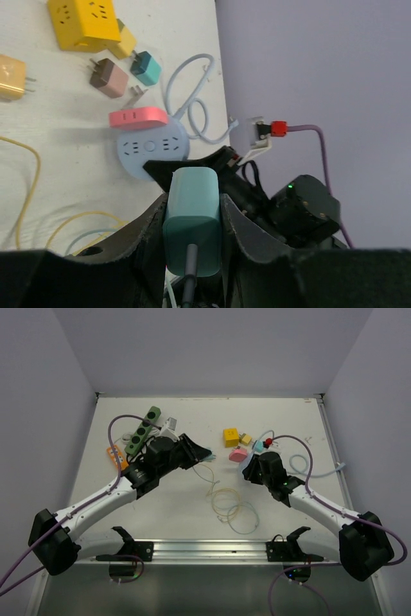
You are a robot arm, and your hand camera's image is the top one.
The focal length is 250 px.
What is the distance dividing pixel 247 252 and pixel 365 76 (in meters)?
0.682

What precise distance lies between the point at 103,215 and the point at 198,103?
0.345 meters

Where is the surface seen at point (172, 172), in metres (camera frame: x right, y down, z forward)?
(-0.050, 0.022, 0.336)

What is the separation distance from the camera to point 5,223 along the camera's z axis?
0.265m

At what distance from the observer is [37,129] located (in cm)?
29.9

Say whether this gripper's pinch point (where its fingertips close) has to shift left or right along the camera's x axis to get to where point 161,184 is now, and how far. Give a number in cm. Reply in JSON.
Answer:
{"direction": "left", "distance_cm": 5.6}

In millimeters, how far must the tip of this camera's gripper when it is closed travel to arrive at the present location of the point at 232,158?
169

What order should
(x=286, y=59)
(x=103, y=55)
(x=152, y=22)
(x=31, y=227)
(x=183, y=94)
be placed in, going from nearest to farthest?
(x=31, y=227)
(x=103, y=55)
(x=152, y=22)
(x=183, y=94)
(x=286, y=59)

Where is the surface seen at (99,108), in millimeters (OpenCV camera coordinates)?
(-165, -71, 372)

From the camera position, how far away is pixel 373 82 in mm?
595

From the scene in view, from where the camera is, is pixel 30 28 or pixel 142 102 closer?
pixel 30 28

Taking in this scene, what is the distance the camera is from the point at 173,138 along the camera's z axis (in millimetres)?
345

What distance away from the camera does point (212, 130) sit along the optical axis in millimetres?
650

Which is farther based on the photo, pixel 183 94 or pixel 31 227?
pixel 183 94

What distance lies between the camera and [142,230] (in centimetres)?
9.3

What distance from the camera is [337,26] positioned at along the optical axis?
2.038ft

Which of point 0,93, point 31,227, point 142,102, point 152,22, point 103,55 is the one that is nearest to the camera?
point 0,93

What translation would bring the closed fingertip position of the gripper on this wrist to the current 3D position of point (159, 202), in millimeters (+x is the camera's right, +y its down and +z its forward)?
(-18, -1, -19)

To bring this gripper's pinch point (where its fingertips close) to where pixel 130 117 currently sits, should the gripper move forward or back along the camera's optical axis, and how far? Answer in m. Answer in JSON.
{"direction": "forward", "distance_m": 0.147}

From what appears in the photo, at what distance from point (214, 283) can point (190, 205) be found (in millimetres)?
446

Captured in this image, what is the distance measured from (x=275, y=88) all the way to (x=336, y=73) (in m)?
0.158

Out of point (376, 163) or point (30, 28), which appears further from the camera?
point (376, 163)

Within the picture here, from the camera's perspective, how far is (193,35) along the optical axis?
605 mm

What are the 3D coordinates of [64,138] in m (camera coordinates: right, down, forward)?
(-0.190, -0.022, 0.324)

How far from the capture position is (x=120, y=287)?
0.203 feet

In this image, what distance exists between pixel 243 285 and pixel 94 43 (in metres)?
0.356

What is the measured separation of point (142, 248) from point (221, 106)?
0.649m
